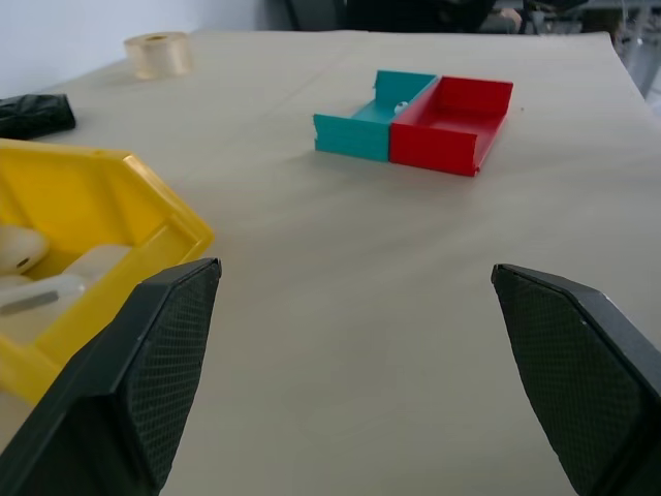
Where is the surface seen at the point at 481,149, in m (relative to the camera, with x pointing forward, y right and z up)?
(0.402, 0.152, 0.099)

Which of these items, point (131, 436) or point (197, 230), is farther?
point (197, 230)

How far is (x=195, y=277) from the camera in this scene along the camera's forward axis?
0.280ft

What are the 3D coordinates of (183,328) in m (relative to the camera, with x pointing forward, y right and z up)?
(0.076, -0.027, -0.015)

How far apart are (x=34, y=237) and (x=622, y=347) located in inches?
14.58

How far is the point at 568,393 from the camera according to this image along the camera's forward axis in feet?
0.235

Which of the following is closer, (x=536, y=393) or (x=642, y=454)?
(x=642, y=454)

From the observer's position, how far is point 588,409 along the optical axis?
2.62 inches

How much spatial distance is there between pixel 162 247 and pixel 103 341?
0.217 meters

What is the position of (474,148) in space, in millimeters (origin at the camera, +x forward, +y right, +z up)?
(350, 126, 87)

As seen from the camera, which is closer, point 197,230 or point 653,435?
point 653,435

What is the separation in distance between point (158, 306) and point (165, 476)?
2.9 centimetres

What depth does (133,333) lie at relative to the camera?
64 millimetres

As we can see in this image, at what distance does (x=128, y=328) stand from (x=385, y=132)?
350 mm

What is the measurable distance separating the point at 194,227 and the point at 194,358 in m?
0.210

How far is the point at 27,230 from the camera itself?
313 mm

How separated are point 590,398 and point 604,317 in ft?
0.045

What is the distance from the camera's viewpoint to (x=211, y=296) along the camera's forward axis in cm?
9.5

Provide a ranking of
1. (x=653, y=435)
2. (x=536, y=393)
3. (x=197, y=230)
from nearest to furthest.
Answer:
(x=653, y=435) < (x=536, y=393) < (x=197, y=230)

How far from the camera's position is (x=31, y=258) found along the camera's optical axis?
30.2 centimetres

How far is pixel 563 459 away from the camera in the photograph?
0.238 ft

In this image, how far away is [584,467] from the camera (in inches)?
2.66

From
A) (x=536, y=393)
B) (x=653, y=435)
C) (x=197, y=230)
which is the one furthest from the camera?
(x=197, y=230)
